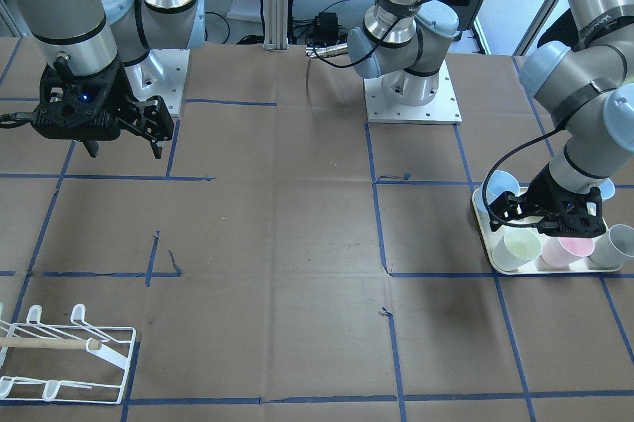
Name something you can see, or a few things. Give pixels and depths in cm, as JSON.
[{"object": "grey cup", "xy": [622, 243], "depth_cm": 87.9}, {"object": "aluminium frame post", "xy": [276, 11], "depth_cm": 108.8}, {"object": "white wire cup rack", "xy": [76, 361], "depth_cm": 74.7}]
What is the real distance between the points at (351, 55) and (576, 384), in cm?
83.0
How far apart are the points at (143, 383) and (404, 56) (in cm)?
86.5
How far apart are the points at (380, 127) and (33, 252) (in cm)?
85.7
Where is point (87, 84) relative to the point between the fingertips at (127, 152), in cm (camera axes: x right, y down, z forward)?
2.3, -5.2, -15.3
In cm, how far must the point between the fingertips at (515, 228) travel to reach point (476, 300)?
17.1
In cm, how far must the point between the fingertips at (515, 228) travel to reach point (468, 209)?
17.9
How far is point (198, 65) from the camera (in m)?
1.15
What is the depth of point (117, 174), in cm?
95.6
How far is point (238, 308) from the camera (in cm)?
80.8
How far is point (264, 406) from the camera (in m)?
0.73
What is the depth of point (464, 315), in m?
0.83
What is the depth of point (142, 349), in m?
0.77
